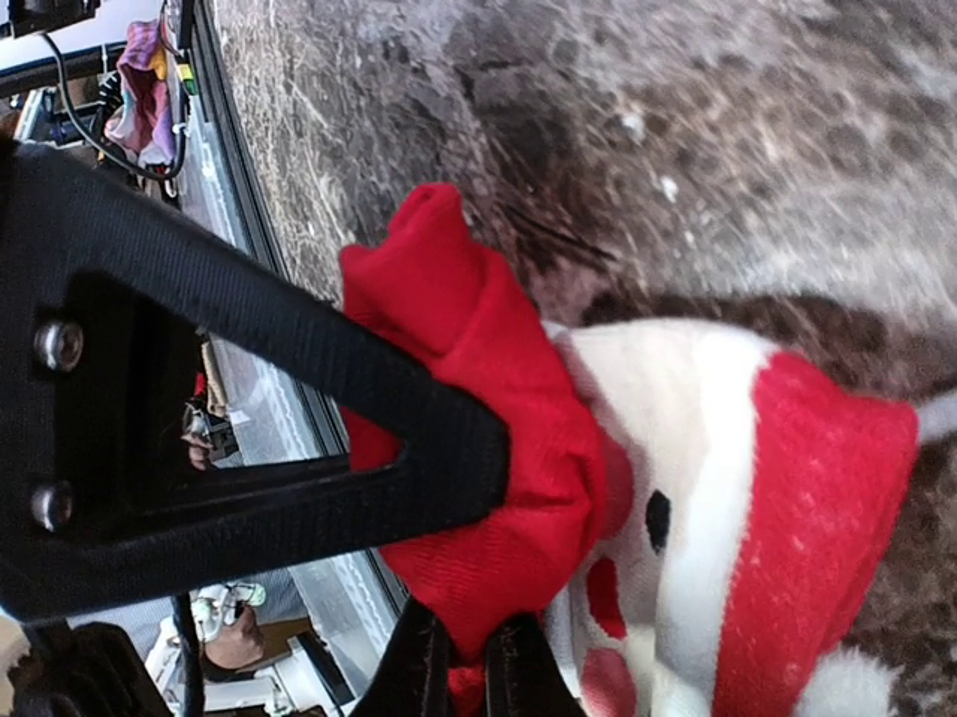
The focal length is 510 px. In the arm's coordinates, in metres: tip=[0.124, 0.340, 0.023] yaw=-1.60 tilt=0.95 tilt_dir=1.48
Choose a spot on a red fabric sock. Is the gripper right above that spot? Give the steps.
Red fabric sock: pixel (434, 292)
Where the gripper would land: (523, 585)
Offset right in the image ≈ 0.000 m
Offset up in the image ≈ 0.067 m
Image right, in the arm's axes = (cos(yaw), sin(yaw)) = (cos(-1.60), sin(-1.60)) = (-0.029, -1.000)
Image up, in the arm's axes = (-sin(yaw), cos(yaw)) = (1.000, -0.029)
Move = offset right × image right + offset up × image up = 0.000 × (-0.029, -1.000) + 0.067 × (1.000, -0.029) = (0.067, -0.002) m
Target = tip + move = (0.124, 0.340) + (0.067, -0.002) = (0.191, 0.338) m
Distance to move = √(0.067² + (-0.002)²) = 0.067 m
Lined up (within 0.02 m)? 0.067 ≥ 0.02, so no
